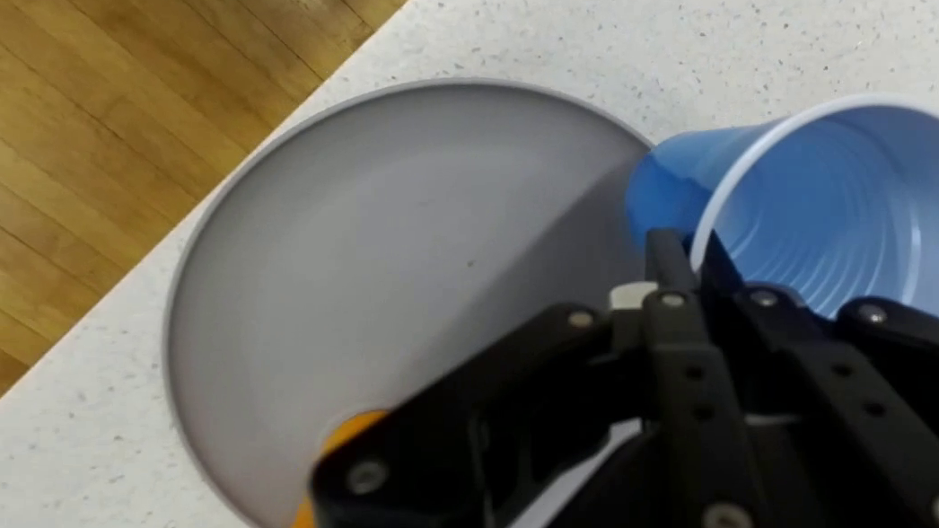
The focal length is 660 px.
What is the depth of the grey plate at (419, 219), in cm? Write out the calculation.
Actual size ≈ 23.0 cm
Opposite edges: (173, 409), (598, 113)
Size in the image = √((598 − 173)² + (409 − 113)²) = 518 px
Distance from the camera = focal length × actual size / size in the image = 660 × 23.0 / 518 = 29.3 cm
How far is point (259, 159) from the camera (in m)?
0.267
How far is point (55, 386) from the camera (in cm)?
29.0
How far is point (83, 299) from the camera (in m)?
1.108
